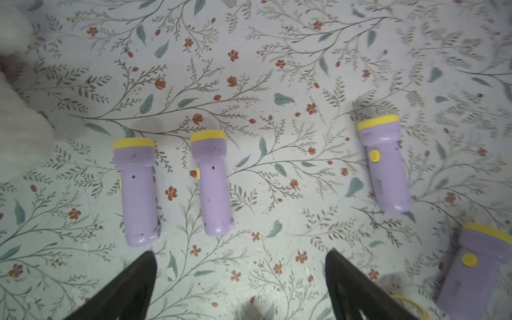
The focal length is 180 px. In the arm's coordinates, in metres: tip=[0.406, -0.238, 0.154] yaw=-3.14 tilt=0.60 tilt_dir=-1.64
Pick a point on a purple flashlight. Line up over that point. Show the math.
Purple flashlight: pixel (379, 130)
Spot straight below the gripper: (238, 213)
Gap right in the picture ≈ 0.181 m
Gap up in the picture ≈ 0.101 m
Picture right, in the arm's axes = (cos(yaw), sin(yaw)) = (cos(-3.14), sin(-3.14)) = (-1.000, -0.002)
Picture up, in the arm's axes = (-sin(yaw), cos(yaw)) = (0.002, -1.000)
Move = gap right · picture right + gap up · picture up = 0.181 · (-1.000, -0.002) + 0.101 · (0.002, -1.000) = (-0.181, -0.101) m
Goal = tip + move = (0.406, -0.238) + (-0.181, -0.101) = (0.225, -0.339) m
Distance to move = √((-0.181)² + (-0.101)²) = 0.207 m
Lined up before moving (within 0.02 m)? 0.207 ≥ 0.02, so no
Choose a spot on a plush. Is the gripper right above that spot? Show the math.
Plush: pixel (34, 137)
Spot straight below the gripper: (238, 213)
Gap right in the picture ≈ -0.220 m
Gap up in the picture ≈ 0.085 m
Picture right, in the arm's axes = (cos(yaw), sin(yaw)) = (cos(-3.14), sin(-3.14)) = (-1.000, -0.002)
Picture up, in the arm's axes = (-sin(yaw), cos(yaw)) = (0.002, -1.000)
Move = gap right · picture right + gap up · picture up = -0.220 · (-1.000, -0.002) + 0.085 · (0.002, -1.000) = (0.220, -0.085) m
Goal = tip + move = (0.406, -0.238) + (0.220, -0.085) = (0.626, -0.323) m
Distance to move = √(0.220² + (-0.085)²) = 0.236 m
Lined up (within 0.02 m)? 0.236 ≥ 0.02, so no
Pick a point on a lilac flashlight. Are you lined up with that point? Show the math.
Lilac flashlight: pixel (208, 140)
Spot straight below the gripper: (238, 213)
Gap right in the picture ≈ -0.037 m
Gap up in the picture ≈ 0.086 m
Picture right, in the arm's axes = (cos(yaw), sin(yaw)) = (cos(-3.14), sin(-3.14)) = (-1.000, -0.002)
Picture up, in the arm's axes = (-sin(yaw), cos(yaw)) = (0.002, -1.000)
Move = gap right · picture right + gap up · picture up = -0.037 · (-1.000, -0.002) + 0.086 · (0.002, -1.000) = (0.037, -0.086) m
Goal = tip + move = (0.406, -0.238) + (0.037, -0.086) = (0.443, -0.324) m
Distance to move = √(0.037² + (-0.086)²) = 0.094 m
Lined up (within 0.02 m)? 0.094 ≥ 0.02, so no
